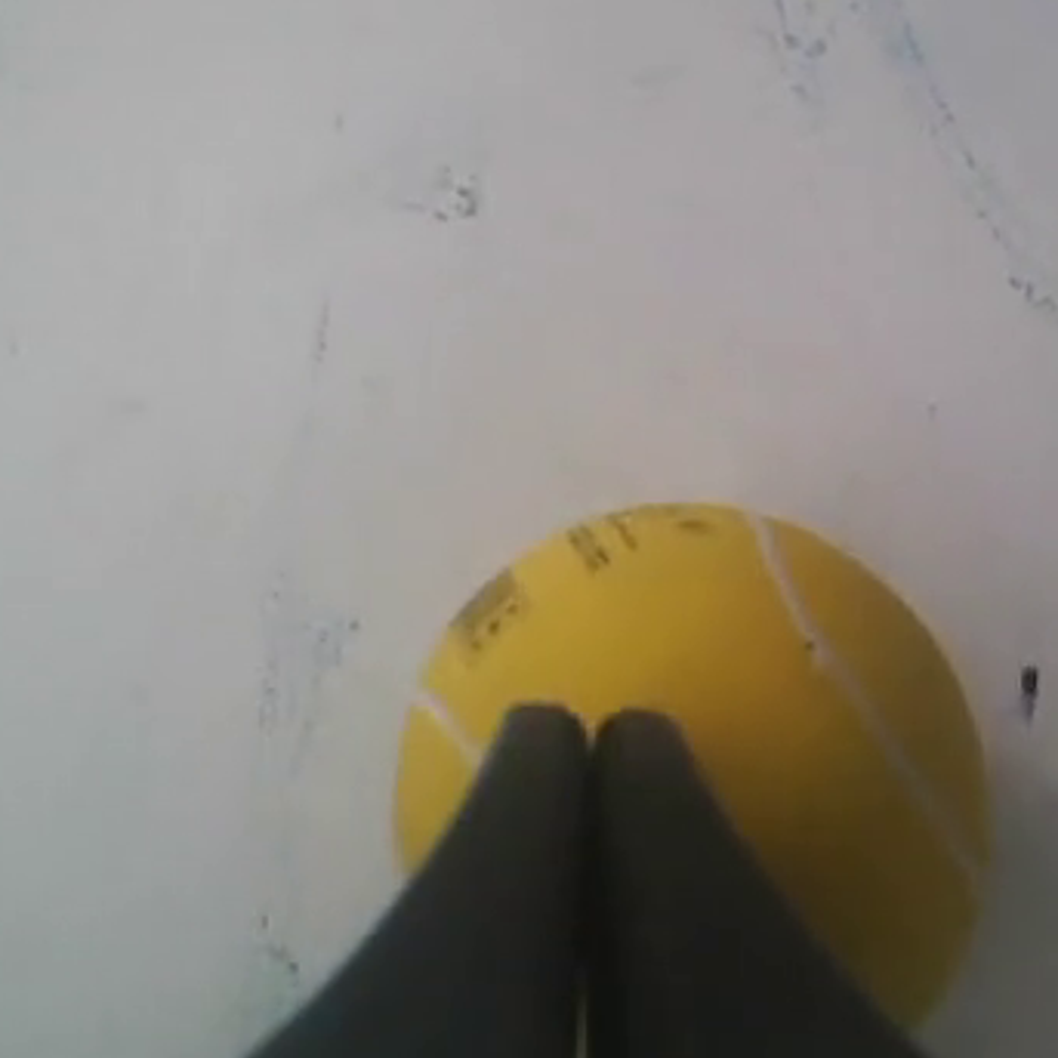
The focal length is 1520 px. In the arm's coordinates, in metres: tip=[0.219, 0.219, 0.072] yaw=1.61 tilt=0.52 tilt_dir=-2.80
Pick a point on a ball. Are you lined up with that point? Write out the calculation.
Ball: pixel (701, 596)
Spot straight below the gripper: (665, 765)
Gap right in the picture: about 0.009 m
Gap up in the picture: about 0.019 m
Picture right, in the arm's axes = (cos(yaw), sin(yaw)) = (cos(1.61), sin(1.61)) = (-0.039, 0.999)
Picture up, in the arm's axes = (-sin(yaw), cos(yaw)) = (-0.999, -0.039)
Move = gap right * picture right + gap up * picture up = 0.009 * (-0.039, 0.999) + 0.019 * (-0.999, -0.039) = (-0.019, 0.008) m
Target = tip + move = (0.219, 0.219) + (-0.019, 0.008) = (0.200, 0.227) m
Length of the move = sqrt((-0.019)^2 + 0.008^2) = 0.021 m
Lined up (within 0.02 m)? 0.021 >= 0.02, so no
